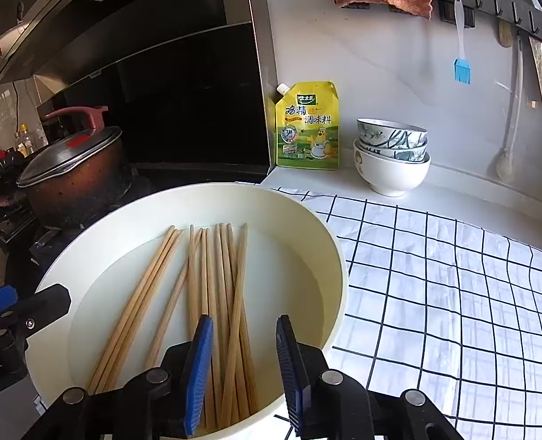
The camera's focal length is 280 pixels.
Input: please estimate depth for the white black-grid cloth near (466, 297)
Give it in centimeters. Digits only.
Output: 25.4
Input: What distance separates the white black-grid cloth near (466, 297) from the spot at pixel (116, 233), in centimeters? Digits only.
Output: 43.0
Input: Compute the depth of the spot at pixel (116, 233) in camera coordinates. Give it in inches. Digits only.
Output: 11.8
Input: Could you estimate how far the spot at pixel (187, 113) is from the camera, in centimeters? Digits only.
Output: 52.7
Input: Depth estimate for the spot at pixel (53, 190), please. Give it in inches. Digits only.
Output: 11.2
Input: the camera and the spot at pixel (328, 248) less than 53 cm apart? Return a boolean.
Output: true
